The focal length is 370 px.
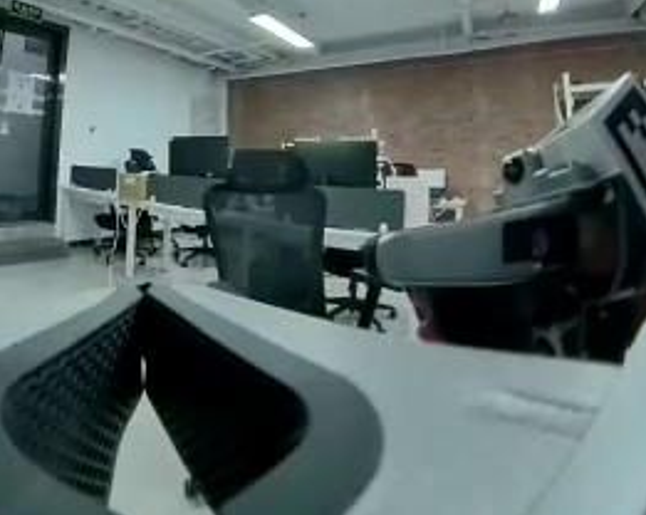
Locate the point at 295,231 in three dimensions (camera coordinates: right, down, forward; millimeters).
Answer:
(-104, -99, 1554)

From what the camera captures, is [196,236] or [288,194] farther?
[196,236]

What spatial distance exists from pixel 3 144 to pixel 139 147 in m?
1.836

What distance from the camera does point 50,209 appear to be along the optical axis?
3349 mm

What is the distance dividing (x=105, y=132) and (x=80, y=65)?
0.888 m

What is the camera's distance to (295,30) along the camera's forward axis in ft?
11.646

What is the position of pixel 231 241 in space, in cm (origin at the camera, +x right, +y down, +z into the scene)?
(-33.3, -5.1, 142.8)

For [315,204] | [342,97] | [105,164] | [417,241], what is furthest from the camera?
[342,97]

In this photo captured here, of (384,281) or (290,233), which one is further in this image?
(290,233)

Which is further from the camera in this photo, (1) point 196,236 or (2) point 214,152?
(1) point 196,236

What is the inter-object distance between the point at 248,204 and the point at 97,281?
89.80 inches

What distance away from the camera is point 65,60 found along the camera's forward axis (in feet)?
9.857

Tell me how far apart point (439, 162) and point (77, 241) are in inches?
176.60

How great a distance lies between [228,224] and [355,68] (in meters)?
4.388

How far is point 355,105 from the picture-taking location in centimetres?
509.3

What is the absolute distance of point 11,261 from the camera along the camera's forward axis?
275.3cm

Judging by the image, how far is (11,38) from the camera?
2355mm

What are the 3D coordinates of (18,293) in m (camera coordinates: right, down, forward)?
(-2.174, 0.462, 2.309)

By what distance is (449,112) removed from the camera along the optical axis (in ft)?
15.750

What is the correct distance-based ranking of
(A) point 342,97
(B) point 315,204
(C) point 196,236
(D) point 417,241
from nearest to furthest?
(D) point 417,241 → (B) point 315,204 → (C) point 196,236 → (A) point 342,97

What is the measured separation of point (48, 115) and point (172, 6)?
73.92 inches

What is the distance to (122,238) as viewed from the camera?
3835 millimetres

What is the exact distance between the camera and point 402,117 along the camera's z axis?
495.6 cm
